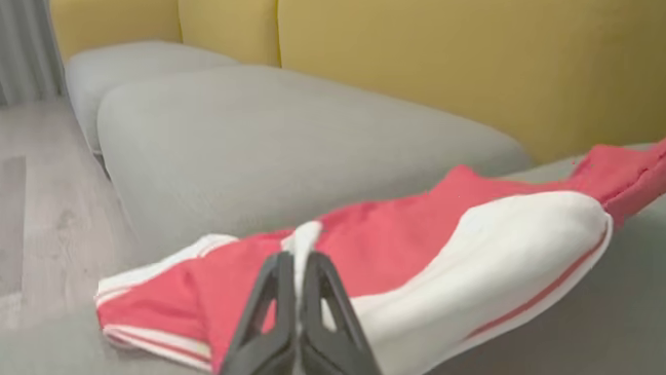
How far from the camera would you say pixel (12, 245) is?
a. 1803 mm b. 2607 mm c. 1247 mm
c
distance from camera to pixel (659, 57)?
a. 1180 mm b. 2660 mm c. 786 mm d. 1772 mm
c
whats closer to the camera pixel (653, 74) or pixel (113, 12)
a. pixel (113, 12) b. pixel (653, 74)
b
Which is nearer to us in this shot, pixel (318, 4) or pixel (652, 22)?
a. pixel (318, 4) b. pixel (652, 22)
b
how far away is pixel (107, 369) from the camera in this shot
a. 280 mm b. 410 mm c. 191 mm d. 602 mm
a
Distance of pixel (652, 22) relative to pixel (12, 245)?
a. 2353 mm b. 3842 mm c. 1441 mm
c
I want to know how far pixel (653, 74) is from pixel (318, 4).
a. 343 mm b. 854 mm c. 541 mm
b
